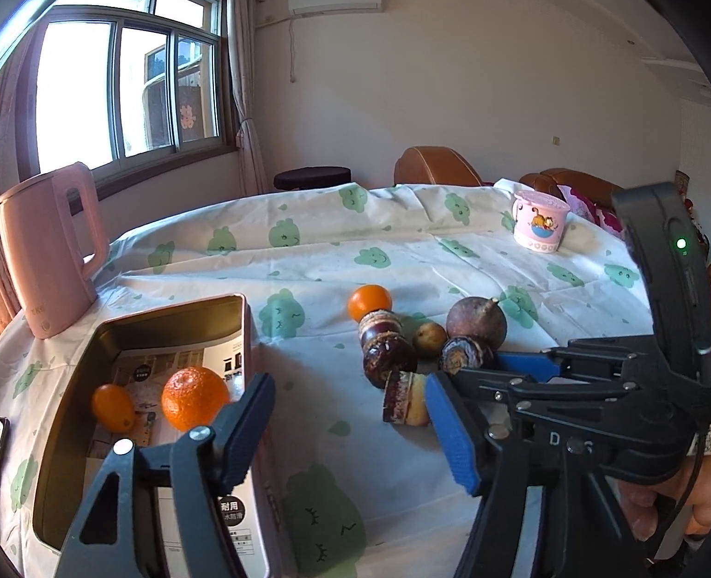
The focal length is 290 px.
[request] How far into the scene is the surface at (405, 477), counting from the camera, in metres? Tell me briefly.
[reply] The distance from the camera to the surface at (405, 477) is 0.127 metres.
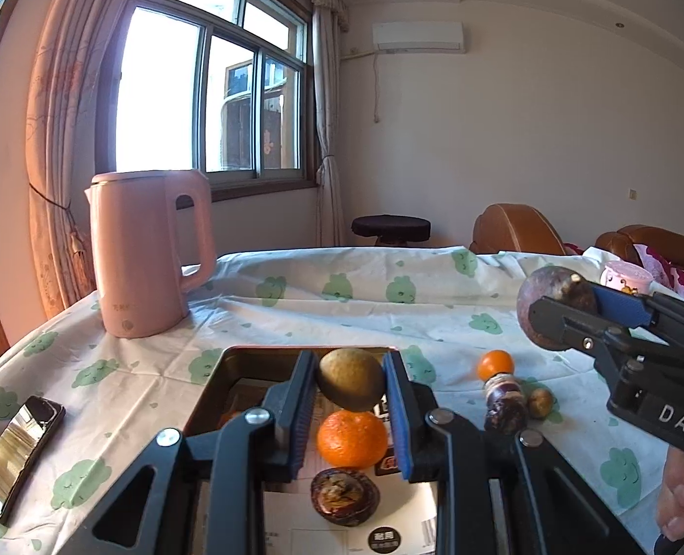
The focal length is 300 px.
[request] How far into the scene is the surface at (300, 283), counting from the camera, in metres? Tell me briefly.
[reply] The distance from the camera to the surface at (300, 283) is 0.439 metres.
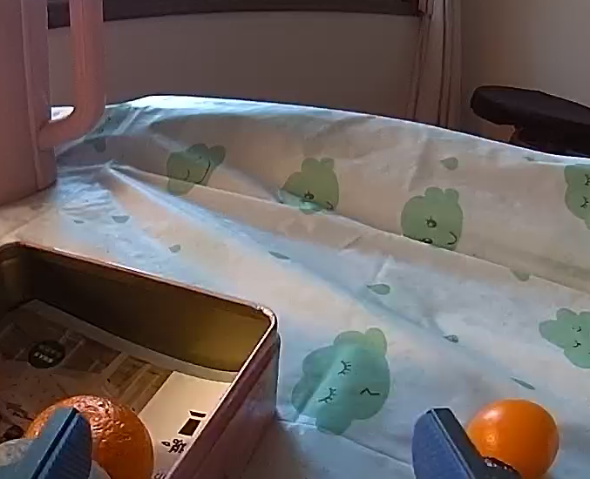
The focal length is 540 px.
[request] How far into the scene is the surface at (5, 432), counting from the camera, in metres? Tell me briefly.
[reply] The distance from the camera to the surface at (5, 432) is 0.188 metres.
